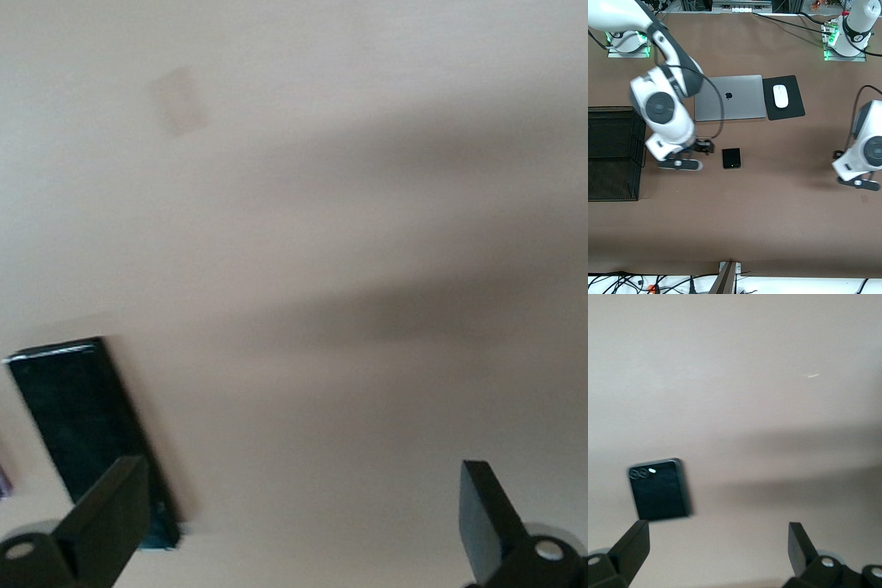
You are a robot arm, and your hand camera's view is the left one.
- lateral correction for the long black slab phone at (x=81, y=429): left
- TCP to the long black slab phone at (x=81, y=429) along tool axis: 17.2 centimeters
